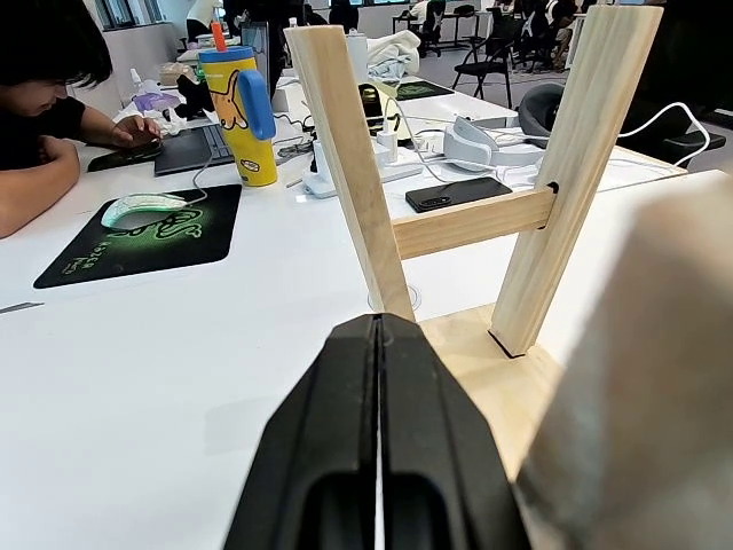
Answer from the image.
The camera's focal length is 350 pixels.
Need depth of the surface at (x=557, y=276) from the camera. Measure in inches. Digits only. 9.0
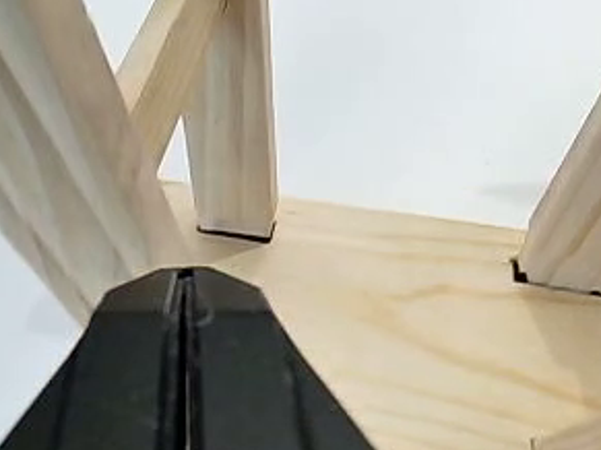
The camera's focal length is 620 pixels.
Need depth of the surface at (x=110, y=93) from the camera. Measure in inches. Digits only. 4.9
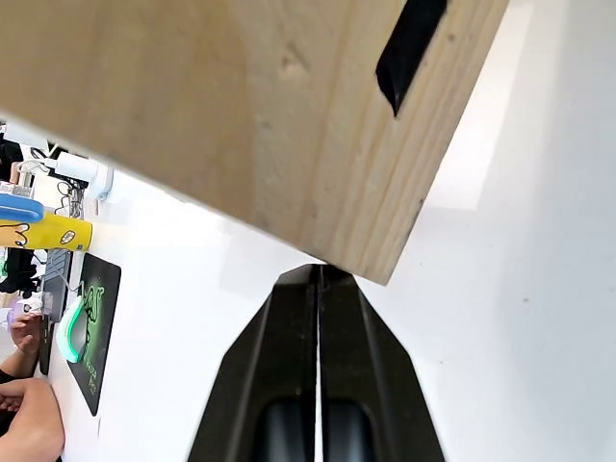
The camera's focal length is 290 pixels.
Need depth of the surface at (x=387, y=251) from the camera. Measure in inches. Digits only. 4.0
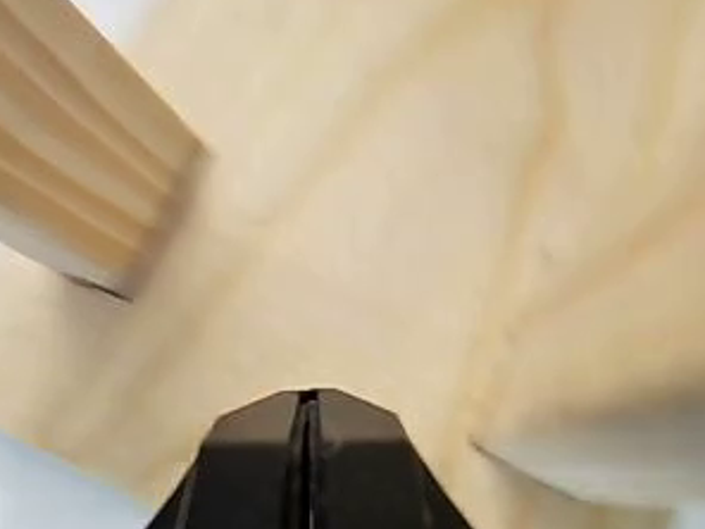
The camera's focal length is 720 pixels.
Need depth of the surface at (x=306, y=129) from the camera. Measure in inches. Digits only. 6.3
